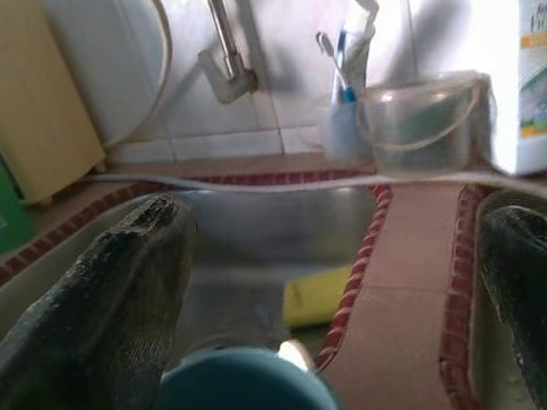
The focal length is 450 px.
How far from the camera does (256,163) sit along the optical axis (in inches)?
24.40

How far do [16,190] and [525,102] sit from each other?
607 millimetres

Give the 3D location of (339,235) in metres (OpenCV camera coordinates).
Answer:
(0.081, 0.036, 0.540)

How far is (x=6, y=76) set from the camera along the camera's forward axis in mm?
584

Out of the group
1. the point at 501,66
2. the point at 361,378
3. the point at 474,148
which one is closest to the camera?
the point at 361,378

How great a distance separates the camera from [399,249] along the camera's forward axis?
0.365 m

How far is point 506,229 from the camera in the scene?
87 millimetres

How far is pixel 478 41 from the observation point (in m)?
0.457

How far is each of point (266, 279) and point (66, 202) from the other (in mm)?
305

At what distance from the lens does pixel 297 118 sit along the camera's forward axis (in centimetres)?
59.1

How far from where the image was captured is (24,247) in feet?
1.815

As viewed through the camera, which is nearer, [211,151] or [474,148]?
[474,148]

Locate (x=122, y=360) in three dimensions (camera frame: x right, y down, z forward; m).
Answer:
(-0.022, 0.022, 0.067)

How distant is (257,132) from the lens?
627 mm

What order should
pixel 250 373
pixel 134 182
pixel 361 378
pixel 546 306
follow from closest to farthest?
pixel 546 306 → pixel 250 373 → pixel 361 378 → pixel 134 182

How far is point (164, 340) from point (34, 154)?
2.013 feet

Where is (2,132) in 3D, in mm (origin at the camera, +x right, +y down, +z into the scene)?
(-337, -91, 576)

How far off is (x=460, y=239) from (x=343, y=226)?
0.184 meters

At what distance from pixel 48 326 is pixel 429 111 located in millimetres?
399

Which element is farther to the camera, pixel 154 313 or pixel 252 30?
pixel 252 30

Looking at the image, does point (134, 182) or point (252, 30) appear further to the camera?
point (134, 182)

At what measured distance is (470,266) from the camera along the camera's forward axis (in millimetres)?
334

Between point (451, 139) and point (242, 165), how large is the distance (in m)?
0.295
